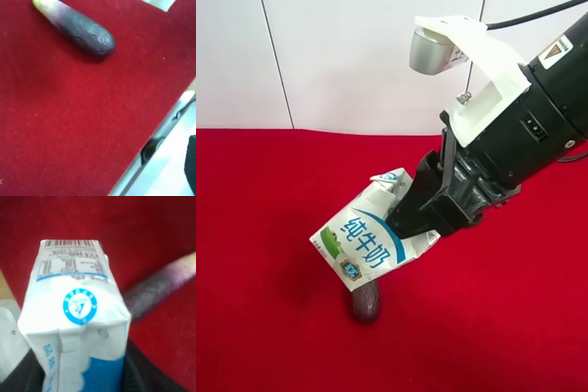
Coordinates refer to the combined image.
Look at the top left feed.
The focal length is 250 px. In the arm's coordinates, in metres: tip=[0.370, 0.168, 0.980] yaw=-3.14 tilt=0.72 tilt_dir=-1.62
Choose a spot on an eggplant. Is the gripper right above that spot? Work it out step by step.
Eggplant: at (82, 30)
Where the gripper would land: (75, 171)
Error right in the image: about 0.013 m
Error up in the image: about 0.193 m
Image right, in the arm's axes = (cos(yaw), sin(yaw)) = (cos(-3.14), sin(-3.14)) = (-1.000, -0.002)
Image up, in the arm's axes = (-sin(yaw), cos(yaw)) = (0.002, -1.000)
Move = error right * image right + error up * image up = 0.013 * (-1.000, -0.002) + 0.193 * (0.002, -1.000) = (-0.013, -0.193) m
Goal = tip + move = (0.370, 0.168) + (-0.013, -0.193) = (0.357, -0.025) m
Length of the move = sqrt((-0.013)^2 + (-0.193)^2) = 0.193 m
Lined up (within 0.02 m)? 0.193 >= 0.02, so no
